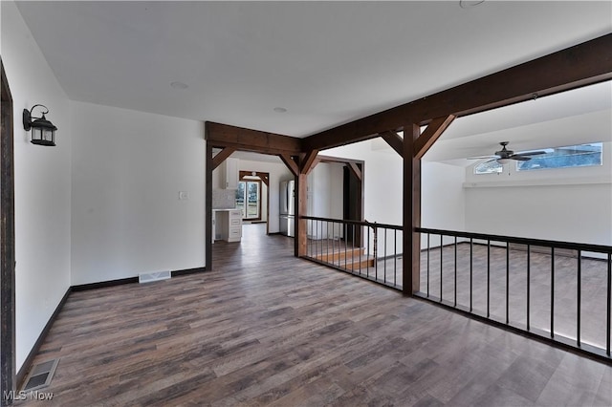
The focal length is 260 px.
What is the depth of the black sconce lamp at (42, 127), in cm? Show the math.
Edges: (33, 105), (53, 146)
Physical size ≈ 35.3 cm
Size in pixels = √((53 − 33)² + (146 − 105)²) = 46 px
Depth = focal length × physical size / size in pixels = 260 × 35.3 / 46 = 199.5 cm
